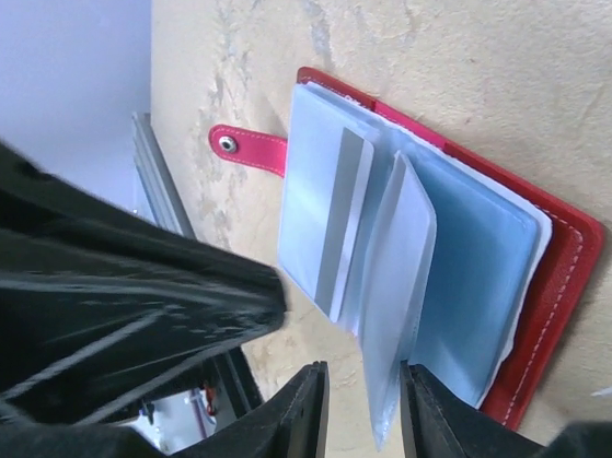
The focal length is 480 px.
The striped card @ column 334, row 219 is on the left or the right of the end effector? left
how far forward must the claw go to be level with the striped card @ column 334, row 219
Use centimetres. about 6.9 cm
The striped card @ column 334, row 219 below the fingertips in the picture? no
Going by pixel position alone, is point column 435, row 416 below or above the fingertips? below
